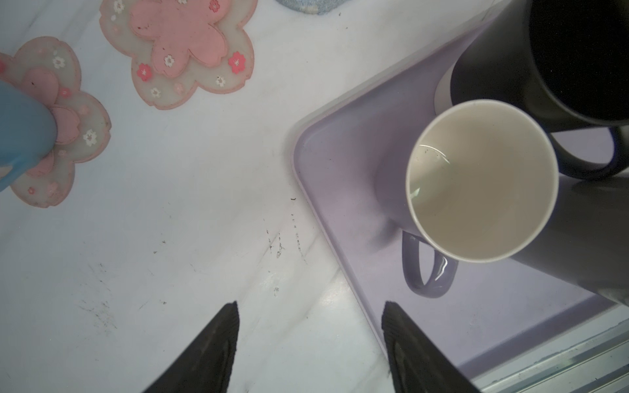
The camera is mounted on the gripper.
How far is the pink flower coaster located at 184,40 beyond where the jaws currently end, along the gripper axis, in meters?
0.190 m

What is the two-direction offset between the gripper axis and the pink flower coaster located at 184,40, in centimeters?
Left 12.3 cm, then up 11.4 cm

